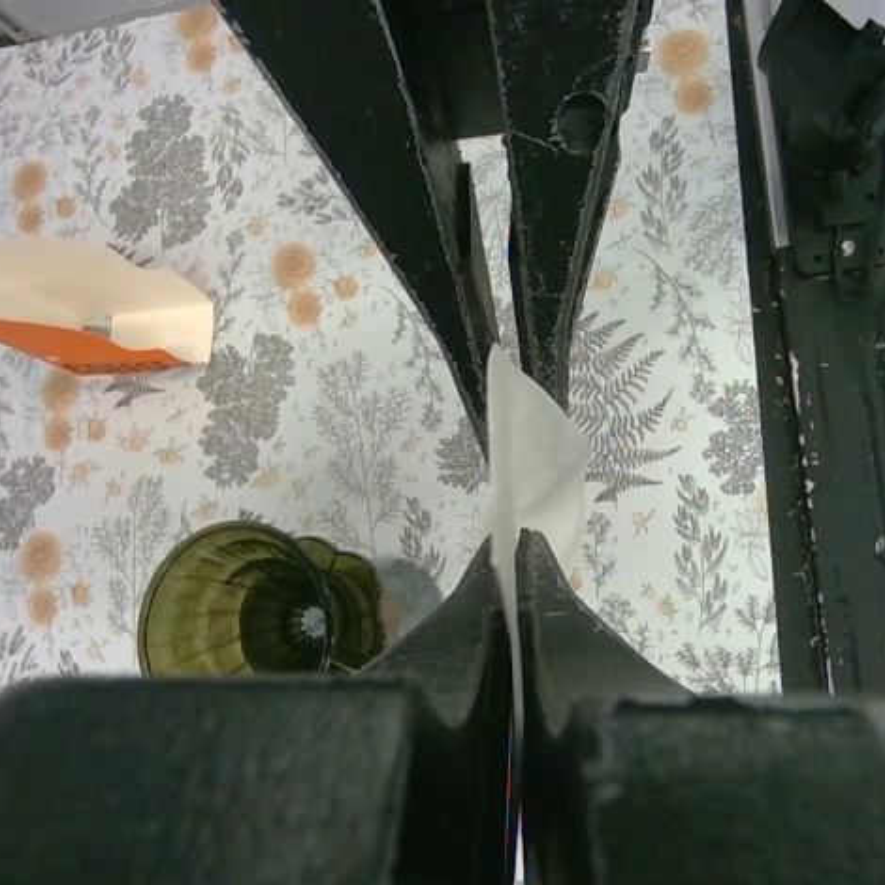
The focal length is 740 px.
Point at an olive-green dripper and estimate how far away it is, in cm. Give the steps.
Location: (245, 601)
Edge pixels: (141, 602), (380, 593)
Span in the image = √((380 − 141)² + (602 − 593)²) = 239 px
Physical span ≈ 12.0 cm
Distance from the camera = focal length × physical span ÷ span in the image = 740 × 12.0 ÷ 239 = 37.2 cm
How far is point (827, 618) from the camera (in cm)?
48.2
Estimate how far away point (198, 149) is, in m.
0.655
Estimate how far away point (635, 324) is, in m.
0.544
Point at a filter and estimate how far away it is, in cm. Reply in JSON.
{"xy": [535, 462], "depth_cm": 14.4}
